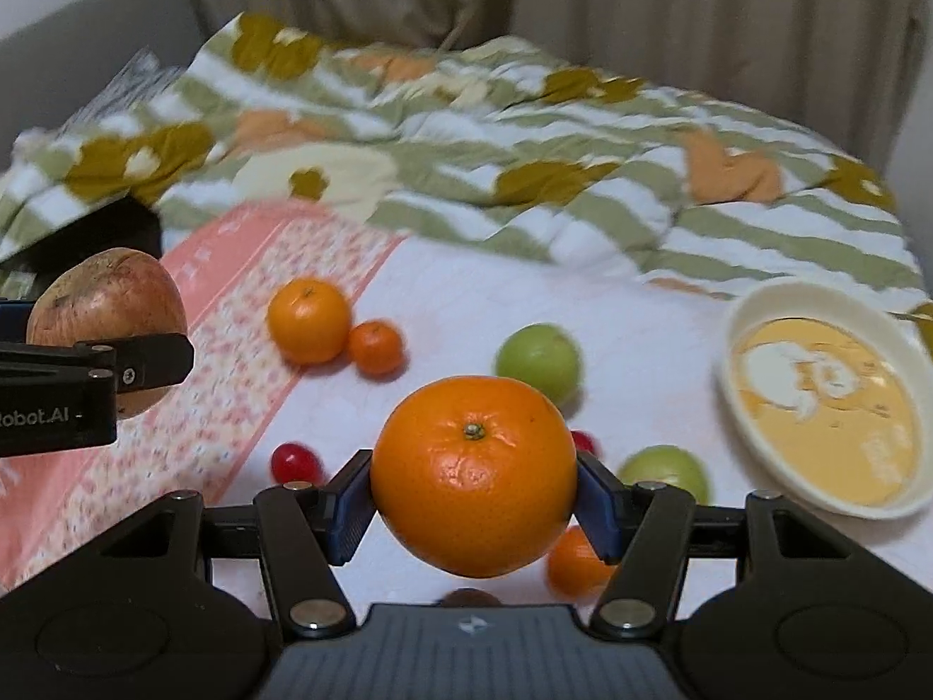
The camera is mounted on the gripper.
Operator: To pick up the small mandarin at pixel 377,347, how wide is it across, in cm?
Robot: ~3.8 centimetres.
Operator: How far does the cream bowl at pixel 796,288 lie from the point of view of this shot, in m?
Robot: ~0.347 metres.
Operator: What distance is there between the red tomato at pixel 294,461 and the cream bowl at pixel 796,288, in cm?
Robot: ~36.7 centimetres.
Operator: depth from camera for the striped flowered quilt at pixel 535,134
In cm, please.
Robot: ~93.9 centimetres.
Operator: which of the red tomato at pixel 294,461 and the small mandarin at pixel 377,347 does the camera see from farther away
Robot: The small mandarin.
